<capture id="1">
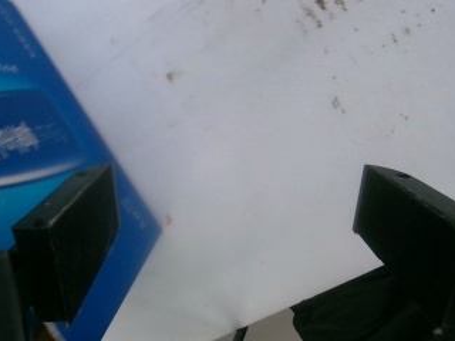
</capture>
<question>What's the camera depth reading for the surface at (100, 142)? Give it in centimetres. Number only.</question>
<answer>27.2</answer>
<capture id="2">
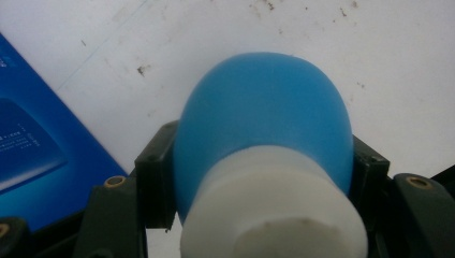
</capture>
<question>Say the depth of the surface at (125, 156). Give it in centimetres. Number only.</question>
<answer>24.4</answer>
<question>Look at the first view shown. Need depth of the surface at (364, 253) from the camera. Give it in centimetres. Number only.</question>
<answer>30.5</answer>
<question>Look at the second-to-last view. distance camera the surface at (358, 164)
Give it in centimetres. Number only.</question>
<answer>28.3</answer>
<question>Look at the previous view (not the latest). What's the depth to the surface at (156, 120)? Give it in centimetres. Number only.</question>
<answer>27.6</answer>
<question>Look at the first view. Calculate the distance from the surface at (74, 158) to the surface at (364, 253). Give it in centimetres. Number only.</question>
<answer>27.4</answer>
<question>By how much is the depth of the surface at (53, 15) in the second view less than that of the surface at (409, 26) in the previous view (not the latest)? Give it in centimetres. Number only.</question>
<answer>4.3</answer>
